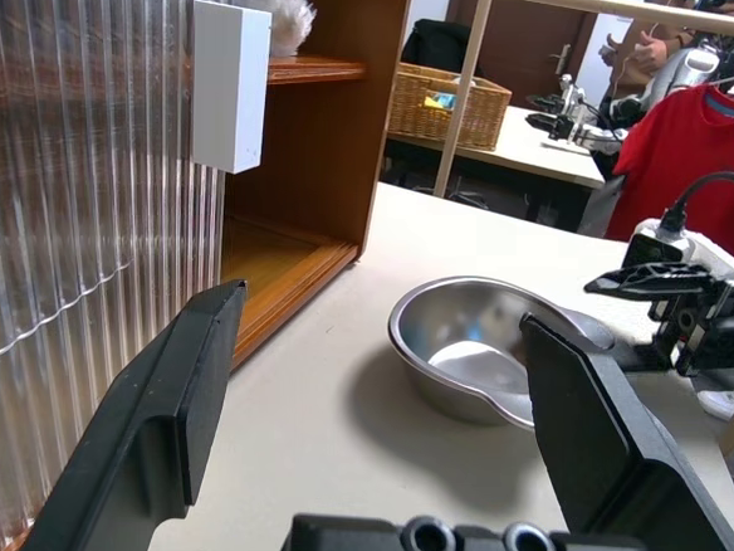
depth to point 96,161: 15.1 cm
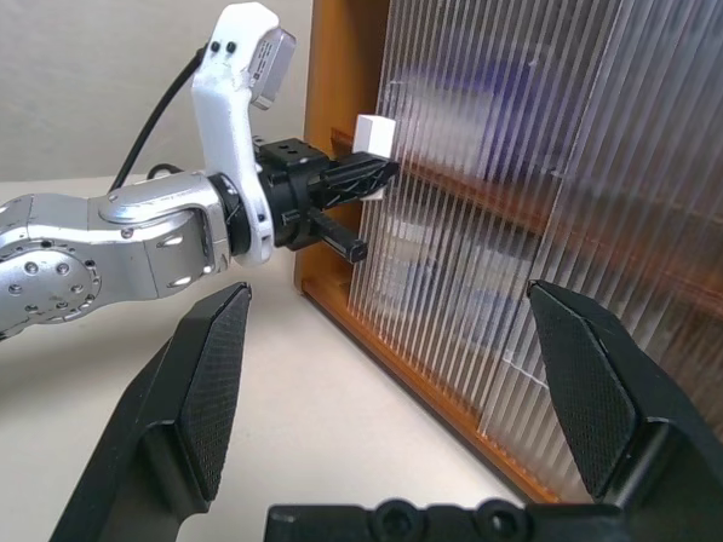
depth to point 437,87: 29.1 cm
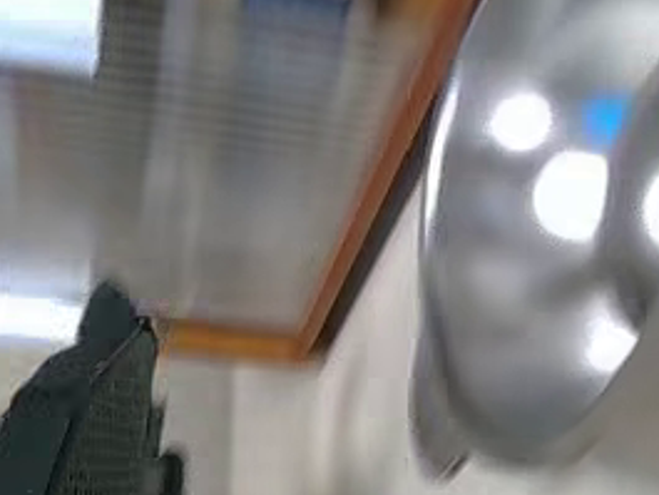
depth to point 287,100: 37.2 cm
